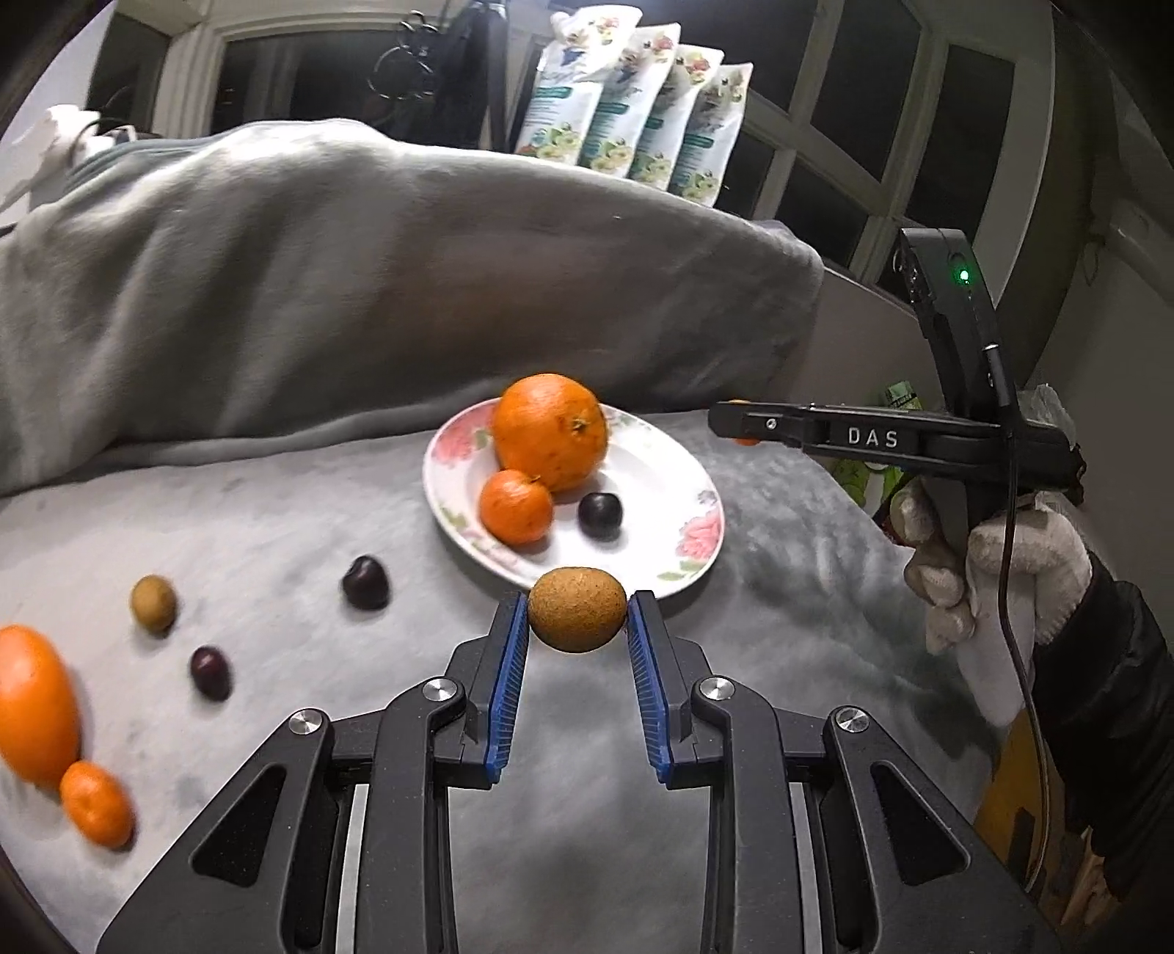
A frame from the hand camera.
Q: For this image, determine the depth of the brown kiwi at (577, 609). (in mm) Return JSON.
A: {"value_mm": 112}
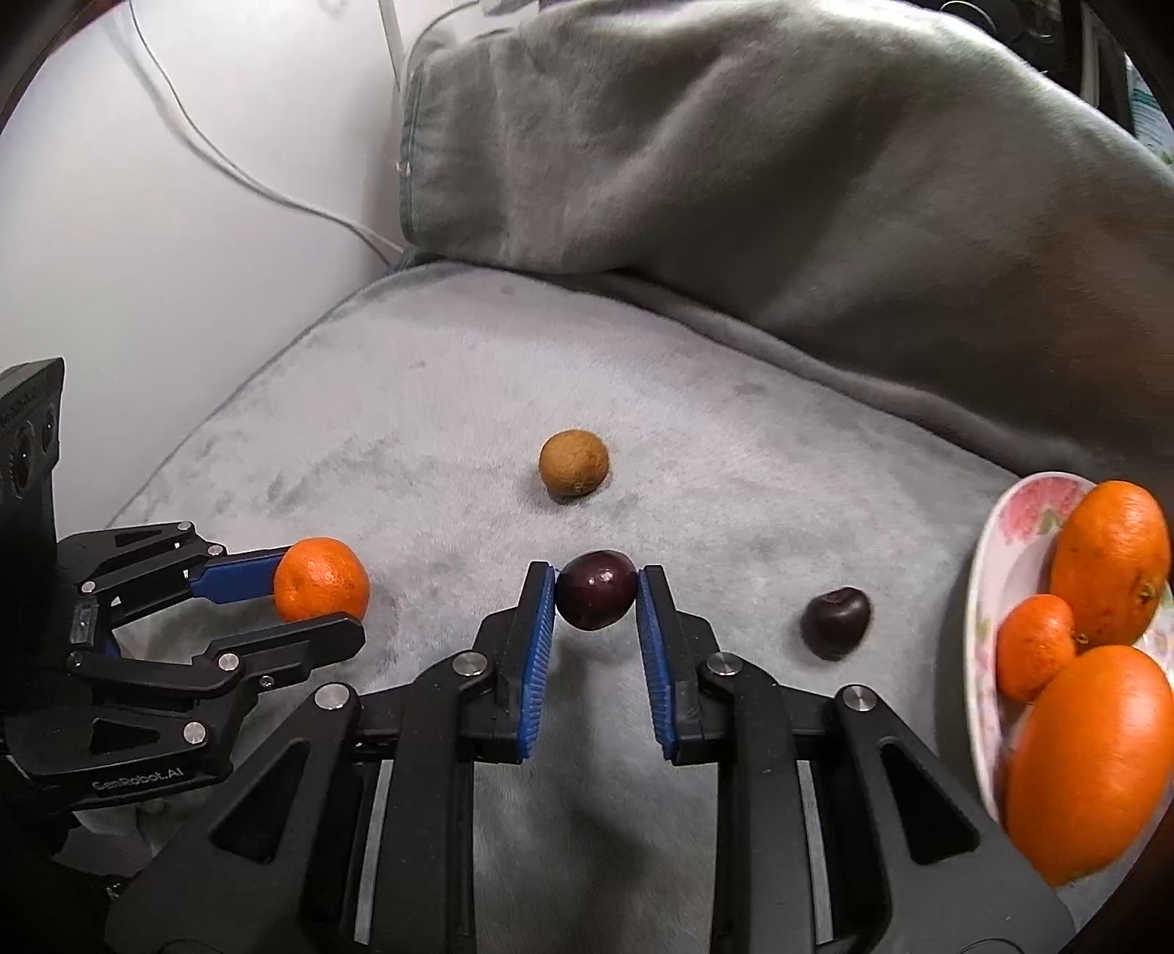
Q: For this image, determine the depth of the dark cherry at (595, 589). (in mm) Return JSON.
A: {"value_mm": 112}
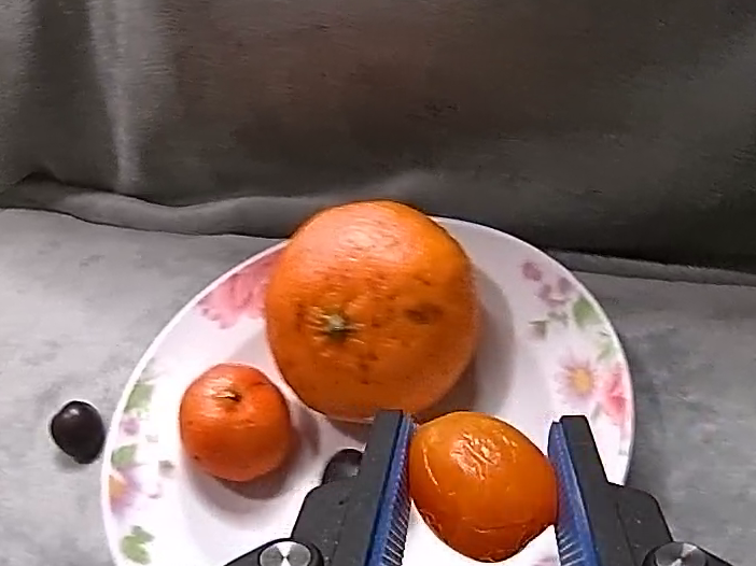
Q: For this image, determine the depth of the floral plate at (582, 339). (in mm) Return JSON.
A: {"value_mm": 211}
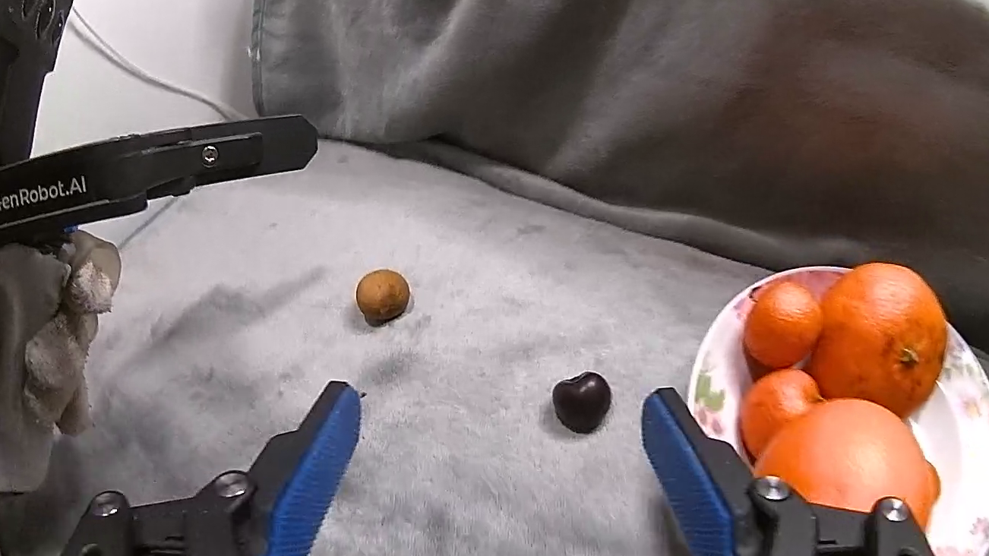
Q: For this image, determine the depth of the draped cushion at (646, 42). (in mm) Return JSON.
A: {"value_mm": 216}
